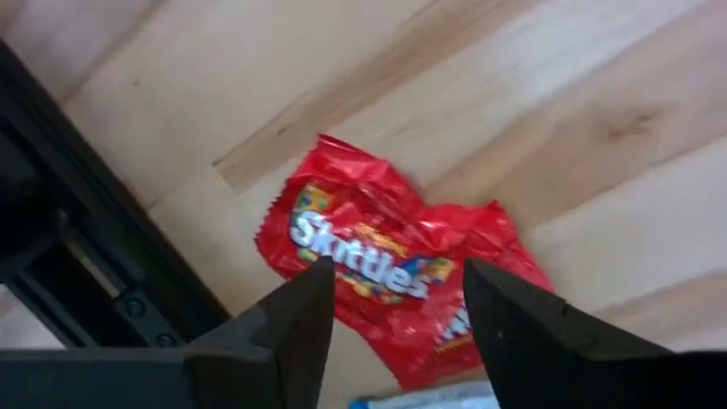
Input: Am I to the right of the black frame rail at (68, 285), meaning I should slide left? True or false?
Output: True.
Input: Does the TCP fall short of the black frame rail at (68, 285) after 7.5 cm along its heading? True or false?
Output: False.
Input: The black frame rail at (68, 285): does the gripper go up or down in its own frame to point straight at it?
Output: Down.
